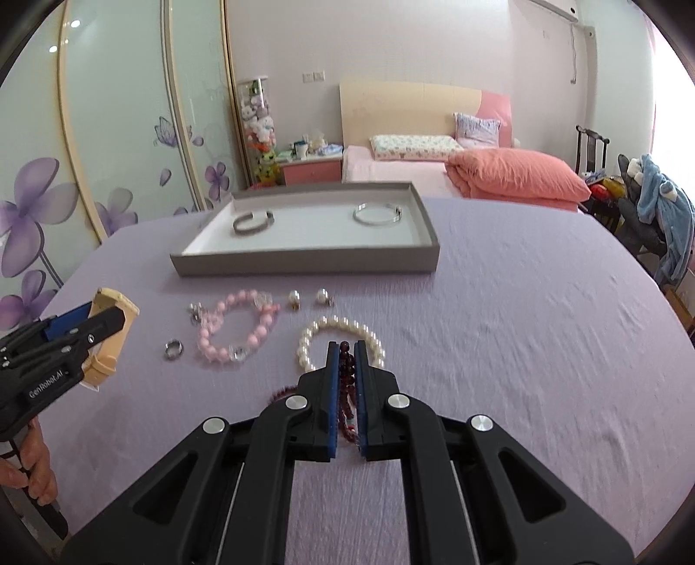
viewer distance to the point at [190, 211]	1.39 m
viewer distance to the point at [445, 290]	0.26 m
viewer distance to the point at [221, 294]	0.28 m
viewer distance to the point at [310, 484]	0.13 m
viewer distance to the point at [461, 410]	0.16 m
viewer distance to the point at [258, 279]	0.29 m
